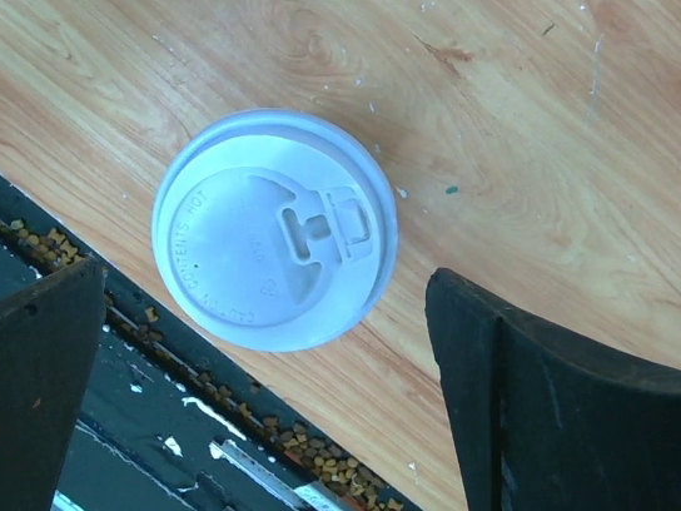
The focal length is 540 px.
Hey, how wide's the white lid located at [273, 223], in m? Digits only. 0.085
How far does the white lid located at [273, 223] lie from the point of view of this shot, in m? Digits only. 0.186
